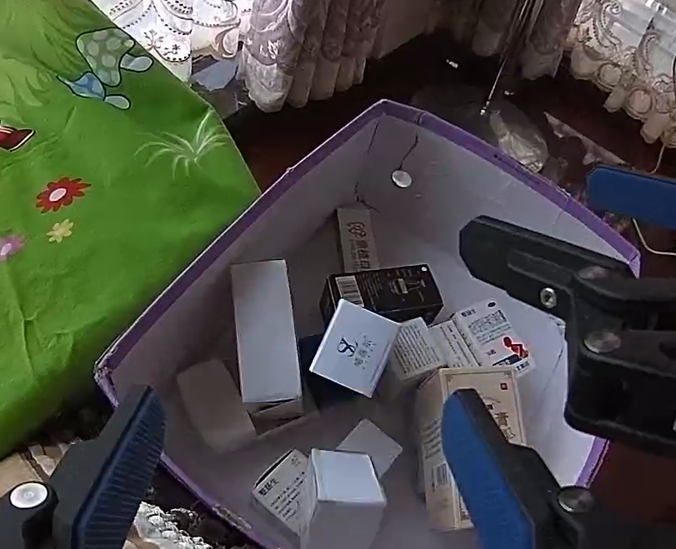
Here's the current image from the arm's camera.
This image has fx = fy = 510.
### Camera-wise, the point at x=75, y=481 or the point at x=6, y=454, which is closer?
the point at x=75, y=481

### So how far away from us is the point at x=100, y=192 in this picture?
29.8 cm

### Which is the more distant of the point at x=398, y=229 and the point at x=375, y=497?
the point at x=398, y=229

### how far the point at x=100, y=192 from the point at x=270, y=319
13.6 cm

